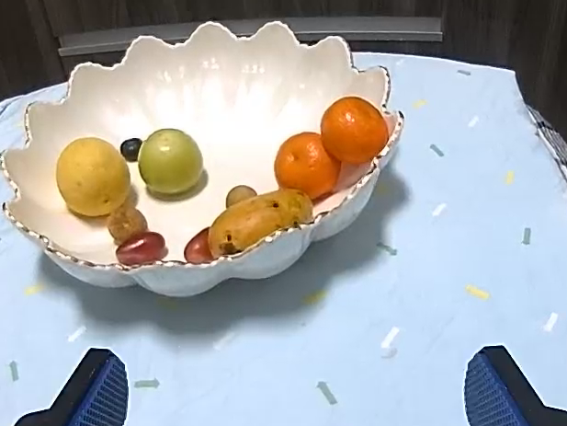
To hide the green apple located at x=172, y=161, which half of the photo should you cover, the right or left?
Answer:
left
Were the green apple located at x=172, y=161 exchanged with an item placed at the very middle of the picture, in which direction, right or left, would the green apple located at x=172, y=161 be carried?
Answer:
right
